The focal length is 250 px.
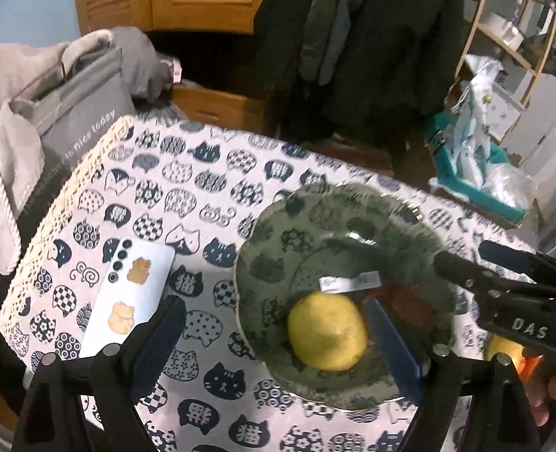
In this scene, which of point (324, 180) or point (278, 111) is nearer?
point (324, 180)

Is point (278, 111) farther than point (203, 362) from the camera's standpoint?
Yes

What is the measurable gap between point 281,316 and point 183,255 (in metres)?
0.129

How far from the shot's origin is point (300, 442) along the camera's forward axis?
0.172m

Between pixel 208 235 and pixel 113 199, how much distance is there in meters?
0.146

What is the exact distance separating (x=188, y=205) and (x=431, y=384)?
30.2 cm

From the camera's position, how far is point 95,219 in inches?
10.14

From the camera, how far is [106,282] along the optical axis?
0.736 ft

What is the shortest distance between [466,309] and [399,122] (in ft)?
1.633

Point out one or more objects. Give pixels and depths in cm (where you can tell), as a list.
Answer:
- wooden shelf rack [522,38]
- desk [204,197]: 30.8 cm

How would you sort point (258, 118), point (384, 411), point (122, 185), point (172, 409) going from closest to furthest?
1. point (172, 409)
2. point (384, 411)
3. point (122, 185)
4. point (258, 118)

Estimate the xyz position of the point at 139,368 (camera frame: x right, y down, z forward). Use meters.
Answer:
(-0.046, 0.048, 0.065)

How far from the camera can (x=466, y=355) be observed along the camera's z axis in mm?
214

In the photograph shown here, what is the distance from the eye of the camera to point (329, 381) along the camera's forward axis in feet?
0.720

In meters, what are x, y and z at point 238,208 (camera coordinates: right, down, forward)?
(-0.049, -0.022, 0.309)

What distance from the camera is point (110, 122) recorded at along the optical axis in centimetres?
33.2

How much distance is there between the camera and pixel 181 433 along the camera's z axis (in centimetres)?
16.0

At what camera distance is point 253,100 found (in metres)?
0.664
